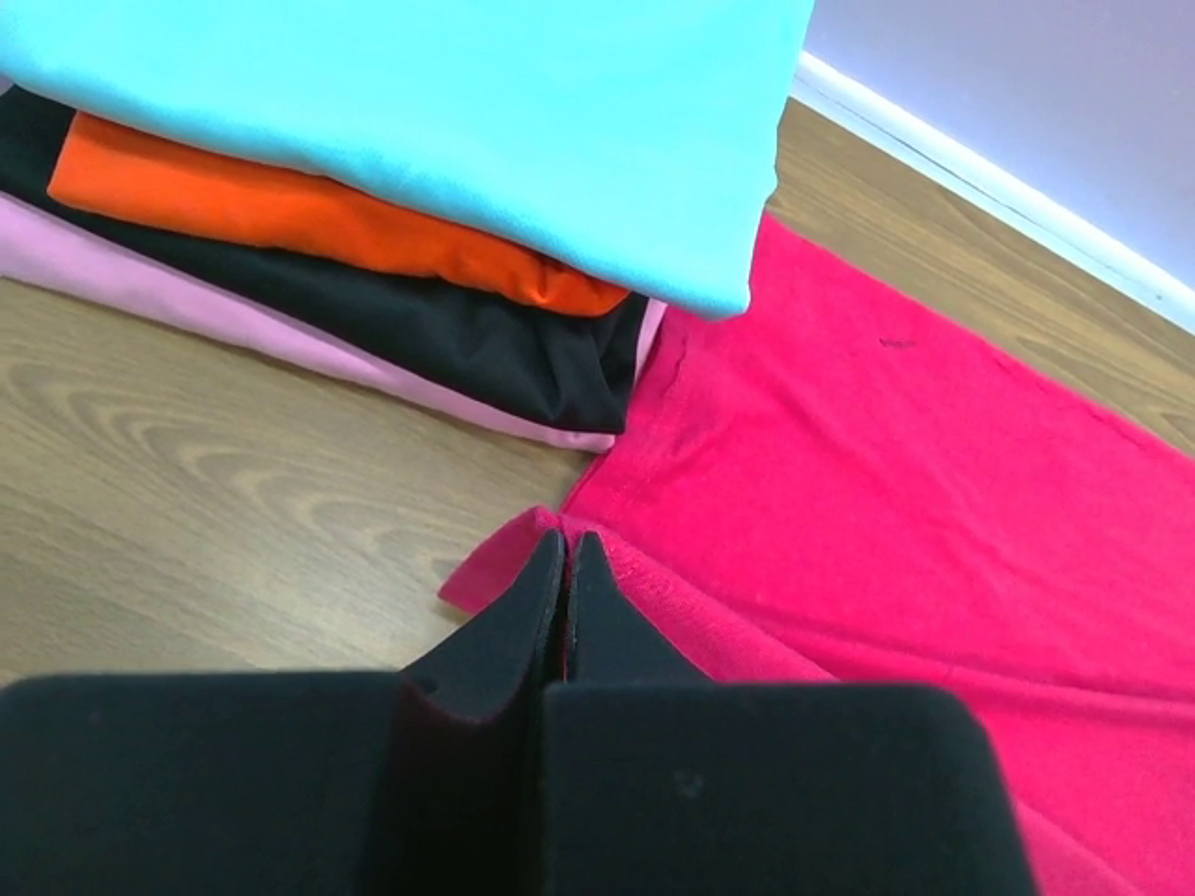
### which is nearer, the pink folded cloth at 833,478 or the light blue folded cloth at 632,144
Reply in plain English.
The closer one is the light blue folded cloth.

